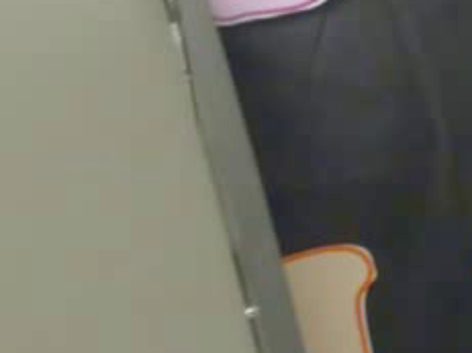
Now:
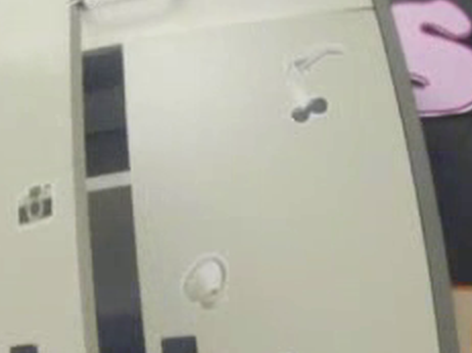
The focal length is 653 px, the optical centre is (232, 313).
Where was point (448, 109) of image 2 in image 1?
[289, 6]
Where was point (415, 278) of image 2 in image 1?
[210, 263]
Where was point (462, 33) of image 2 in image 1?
out of view
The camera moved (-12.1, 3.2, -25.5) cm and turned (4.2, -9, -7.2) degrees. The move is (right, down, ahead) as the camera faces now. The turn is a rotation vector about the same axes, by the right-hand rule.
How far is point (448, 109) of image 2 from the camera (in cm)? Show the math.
Match in image 1: (289, 6)
Lens distortion: too large to triangulate
Estimated depth ≈ 92.4 cm
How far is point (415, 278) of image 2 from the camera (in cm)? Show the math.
Match in image 1: (210, 263)
Lens distortion: too large to triangulate
Estimated depth ≈ 55.0 cm
